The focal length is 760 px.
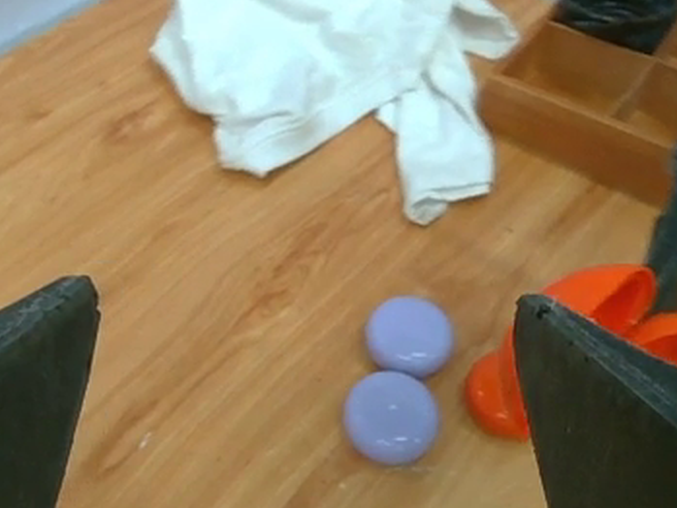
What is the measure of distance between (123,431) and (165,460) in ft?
0.097

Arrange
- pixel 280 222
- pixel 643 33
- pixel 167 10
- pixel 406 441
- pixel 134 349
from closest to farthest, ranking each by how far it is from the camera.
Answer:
1. pixel 406 441
2. pixel 134 349
3. pixel 280 222
4. pixel 643 33
5. pixel 167 10

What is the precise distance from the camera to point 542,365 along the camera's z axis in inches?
5.25

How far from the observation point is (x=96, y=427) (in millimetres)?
403

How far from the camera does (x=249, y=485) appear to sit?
387 millimetres

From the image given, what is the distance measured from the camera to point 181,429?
15.94 inches

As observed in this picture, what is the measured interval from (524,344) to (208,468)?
0.285 m

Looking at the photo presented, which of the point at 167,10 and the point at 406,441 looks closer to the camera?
the point at 406,441

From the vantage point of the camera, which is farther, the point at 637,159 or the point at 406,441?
the point at 637,159

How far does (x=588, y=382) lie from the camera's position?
0.111 m

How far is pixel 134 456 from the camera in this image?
1.293 ft

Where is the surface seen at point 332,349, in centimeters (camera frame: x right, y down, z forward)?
(-0.4, 5.4, 44.0)

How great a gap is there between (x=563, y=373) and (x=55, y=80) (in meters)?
0.562

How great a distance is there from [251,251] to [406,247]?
0.099 m

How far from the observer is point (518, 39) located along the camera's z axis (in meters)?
0.563

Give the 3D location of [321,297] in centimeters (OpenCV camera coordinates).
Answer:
(-1.1, 2.6, 46.3)

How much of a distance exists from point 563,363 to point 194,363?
0.334 m

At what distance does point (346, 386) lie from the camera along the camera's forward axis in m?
0.425

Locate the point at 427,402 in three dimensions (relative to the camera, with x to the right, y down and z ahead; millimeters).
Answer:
(45, 76, 399)

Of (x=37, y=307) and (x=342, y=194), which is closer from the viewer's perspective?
(x=37, y=307)

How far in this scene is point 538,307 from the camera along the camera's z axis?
136mm

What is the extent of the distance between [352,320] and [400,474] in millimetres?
96

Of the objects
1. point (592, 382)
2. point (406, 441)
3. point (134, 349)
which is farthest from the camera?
point (134, 349)
